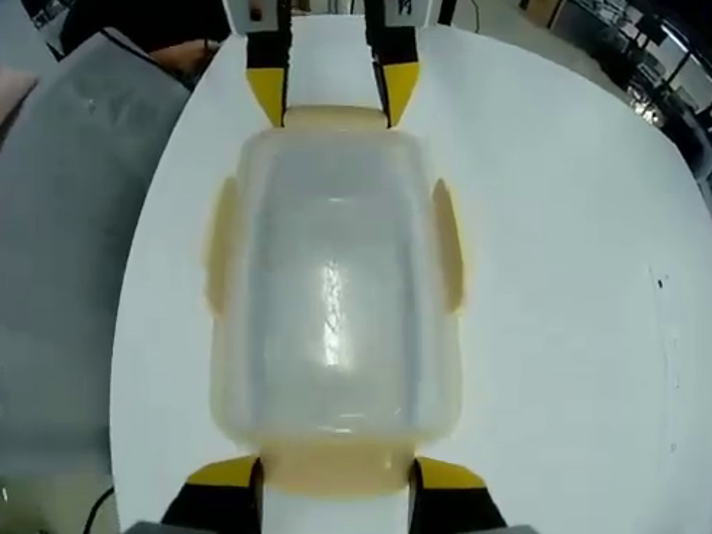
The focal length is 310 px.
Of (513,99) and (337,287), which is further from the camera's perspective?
(513,99)

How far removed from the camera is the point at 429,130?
280mm

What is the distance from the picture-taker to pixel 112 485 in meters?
0.140

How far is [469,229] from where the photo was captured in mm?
237

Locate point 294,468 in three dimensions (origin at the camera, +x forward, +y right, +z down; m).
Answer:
(0.097, -0.023, 0.077)

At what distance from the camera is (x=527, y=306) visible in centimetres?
21.6

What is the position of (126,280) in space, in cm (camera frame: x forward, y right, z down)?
(20.5, -19.3, 0.4)

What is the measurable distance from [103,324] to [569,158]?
22.31 inches

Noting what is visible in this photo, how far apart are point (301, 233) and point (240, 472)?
14.5cm

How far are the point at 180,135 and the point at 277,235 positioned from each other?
0.666ft

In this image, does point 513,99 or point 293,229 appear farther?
point 513,99

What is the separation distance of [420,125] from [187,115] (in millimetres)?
258

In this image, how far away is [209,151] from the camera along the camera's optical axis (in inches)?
10.19

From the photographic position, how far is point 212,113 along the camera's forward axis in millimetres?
283

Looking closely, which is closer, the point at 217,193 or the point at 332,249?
the point at 332,249

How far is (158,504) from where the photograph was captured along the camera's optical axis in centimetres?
13.8

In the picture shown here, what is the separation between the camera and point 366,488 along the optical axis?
9.7cm
